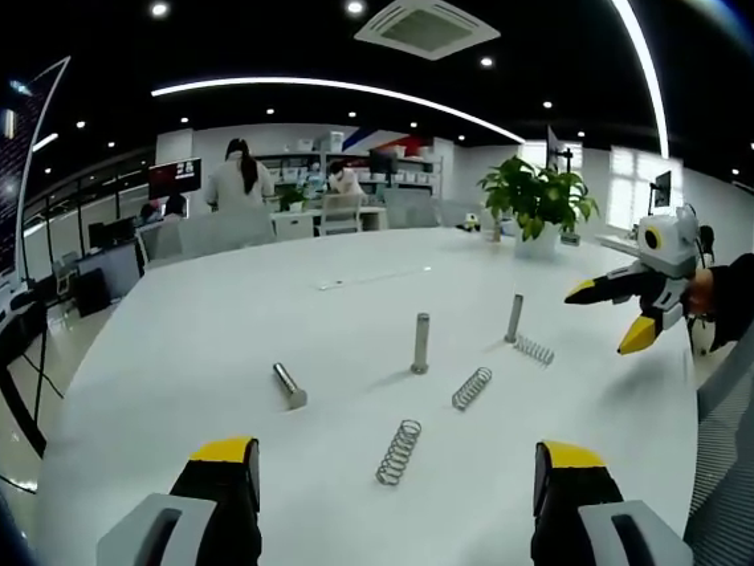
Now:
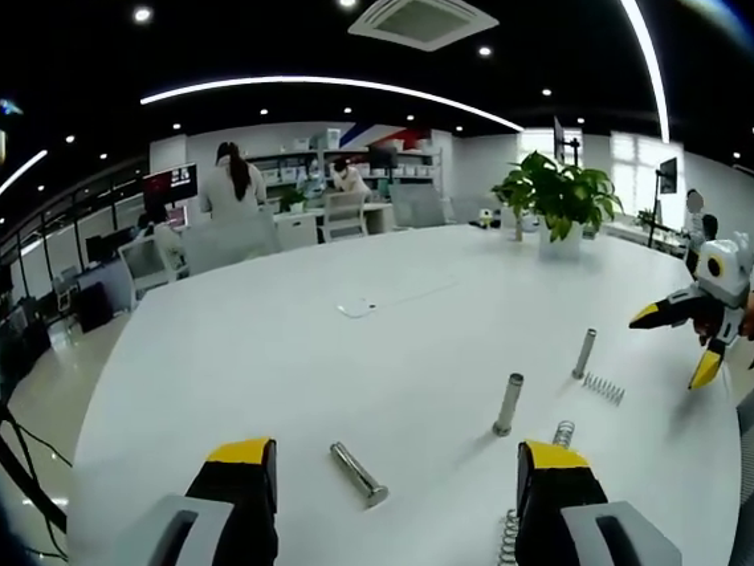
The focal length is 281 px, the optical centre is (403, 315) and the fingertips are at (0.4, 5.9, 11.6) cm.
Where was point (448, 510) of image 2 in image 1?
[355, 419]
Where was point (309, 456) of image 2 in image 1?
[258, 377]
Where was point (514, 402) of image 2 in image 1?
[426, 340]
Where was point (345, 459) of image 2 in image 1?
[282, 374]
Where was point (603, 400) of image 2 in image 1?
[532, 361]
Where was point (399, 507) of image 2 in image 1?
[315, 412]
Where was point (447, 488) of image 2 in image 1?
[359, 404]
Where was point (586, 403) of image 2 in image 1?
[513, 361]
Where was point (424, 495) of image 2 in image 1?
[338, 406]
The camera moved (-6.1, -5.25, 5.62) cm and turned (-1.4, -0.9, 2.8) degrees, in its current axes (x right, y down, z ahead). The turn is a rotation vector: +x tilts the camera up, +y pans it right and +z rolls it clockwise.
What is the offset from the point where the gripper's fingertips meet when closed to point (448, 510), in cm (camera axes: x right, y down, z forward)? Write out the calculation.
In image 1: (355, 419)
Lens distortion: too large to triangulate
Depth by eye ≈ 15.4 cm
Right of the camera ≈ 3.0 cm
Down from the camera ≈ 13.2 cm
Offset = (right, down, depth) - fingertips = (3.0, 13.2, 15.4) - (0.4, 5.9, 11.6) = (2.6, 7.3, 3.8) cm
Would the fingertips close on that exact spot? no
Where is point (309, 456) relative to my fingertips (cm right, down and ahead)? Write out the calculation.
In image 1: (258, 377)
Lens distortion: too large to triangulate
Depth by eye ≈ 19.6 cm
Right of the camera ≈ -7.6 cm
Down from the camera ≈ 11.3 cm
Offset = (right, down, depth) - fingertips = (-7.6, 11.3, 19.6) - (0.4, 5.9, 11.6) = (-8.0, 5.4, 8.0) cm
Would the fingertips close on that exact spot? no
